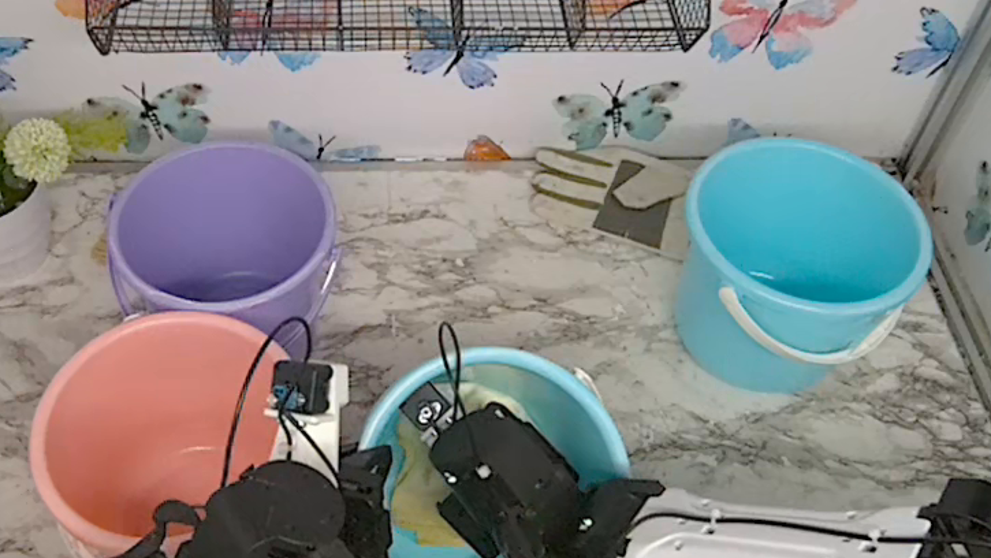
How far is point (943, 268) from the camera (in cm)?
120.0
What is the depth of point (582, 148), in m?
1.256
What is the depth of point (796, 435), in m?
1.007
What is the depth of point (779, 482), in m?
0.976
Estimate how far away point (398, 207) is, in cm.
120.0
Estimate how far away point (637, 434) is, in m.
1.007
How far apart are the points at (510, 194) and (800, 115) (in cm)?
35.5
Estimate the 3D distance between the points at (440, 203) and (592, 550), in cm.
61.8
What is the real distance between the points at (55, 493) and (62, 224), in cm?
47.9
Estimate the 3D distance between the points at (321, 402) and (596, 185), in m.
0.656
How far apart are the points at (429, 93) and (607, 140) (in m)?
0.236
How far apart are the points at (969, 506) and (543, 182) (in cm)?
74.4
